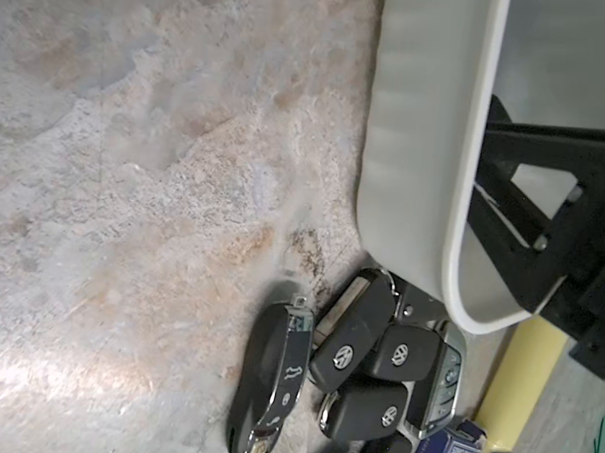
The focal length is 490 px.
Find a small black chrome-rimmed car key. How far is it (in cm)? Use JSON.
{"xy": [283, 329], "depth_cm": 22.3}
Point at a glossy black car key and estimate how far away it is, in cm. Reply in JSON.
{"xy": [360, 413], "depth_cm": 27.5}
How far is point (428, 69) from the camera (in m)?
0.195
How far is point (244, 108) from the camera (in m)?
0.196
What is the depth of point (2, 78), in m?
0.145
